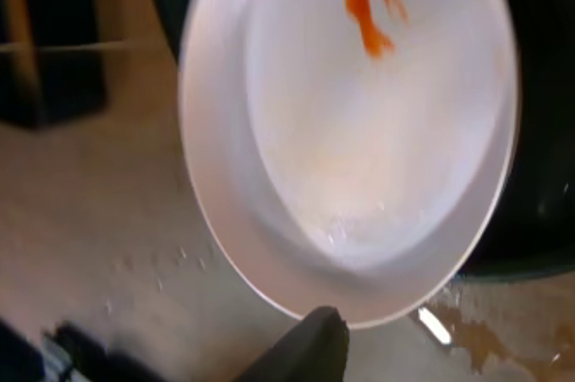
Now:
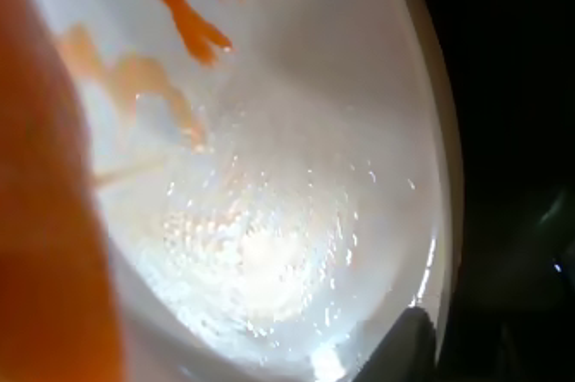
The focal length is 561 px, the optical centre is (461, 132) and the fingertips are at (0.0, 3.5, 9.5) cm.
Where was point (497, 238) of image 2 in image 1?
[532, 178]
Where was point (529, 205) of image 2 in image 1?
[551, 154]
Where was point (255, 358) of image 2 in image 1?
[350, 253]
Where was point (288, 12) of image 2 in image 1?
[432, 28]
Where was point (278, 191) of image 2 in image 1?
[398, 136]
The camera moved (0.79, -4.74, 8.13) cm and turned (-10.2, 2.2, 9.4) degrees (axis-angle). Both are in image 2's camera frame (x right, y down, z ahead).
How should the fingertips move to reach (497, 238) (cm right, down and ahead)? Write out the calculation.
Same point in image 1: (532, 178)
Lens distortion: small
Without the rotation = (532, 178) rotated by (10.2, -2.2, -9.4) degrees = (509, 68)
Shift in y = 68 - 238 = -170 px
Pixels from centre = 68 - 132 = -64 px
Depth = (focal length × move down - pixels from centre × move ahead) / shift = (561 × (-4.74) - (-64) × 8.13) / (-170) = (-2659.14 - (-520.32)) / (-170) = -2138.82 / (-170) = 12.6 cm
Right of the camera = (x - centre x) × depth / focal length = (497 - 461) × 12.6 / 561 = 0.8 cm
Down from the camera = (y - centre y) × depth / focal length = (238 - 132) × 12.6 / 561 = 2.4 cm
Offset = (right, down, depth) - fingertips = (0.8, 2.4, 12.6) - (0.0, 3.5, 9.5) = (0.8, -1.1, 3.1) cm
Would closing now pinch that exact spot? no
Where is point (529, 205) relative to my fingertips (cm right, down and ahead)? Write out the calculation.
Same point in image 1: (551, 154)
Lens distortion: small
Without the rotation = (551, 154) rotated by (10.2, -2.2, -9.4) degrees = (524, 41)
Shift in y = 41 - 205 = -164 px
Pixels from centre = 41 - 132 = -91 px
Depth = (focal length × move down - pixels from centre × move ahead) / shift = (561 × (-4.74) - (-91) × 8.13) / (-164) = (-2659.14 - (-739.83)) / (-164) = -1919.31 / (-164) = 11.7 cm
Right of the camera = (x - centre x) × depth / focal length = (529 - 461) × 11.7 / 561 = 1.4 cm
Down from the camera = (y - centre y) × depth / focal length = (205 - 132) × 11.7 / 561 = 1.5 cm
Offset = (right, down, depth) - fingertips = (1.4, 1.5, 11.7) - (0.0, 3.5, 9.5) = (1.4, -2.0, 2.2) cm
Would closing now pinch that exact spot? no
